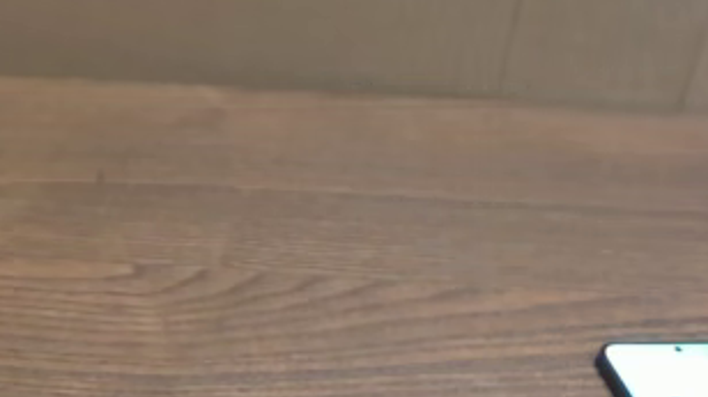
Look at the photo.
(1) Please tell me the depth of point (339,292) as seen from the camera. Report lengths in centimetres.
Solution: 39.5 centimetres
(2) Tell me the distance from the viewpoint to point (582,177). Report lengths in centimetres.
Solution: 53.4 centimetres
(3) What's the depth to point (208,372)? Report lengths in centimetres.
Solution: 33.3 centimetres
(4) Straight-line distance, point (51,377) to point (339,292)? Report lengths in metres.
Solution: 0.150 metres
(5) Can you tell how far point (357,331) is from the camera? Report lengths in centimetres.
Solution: 37.0 centimetres
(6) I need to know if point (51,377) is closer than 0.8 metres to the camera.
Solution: yes
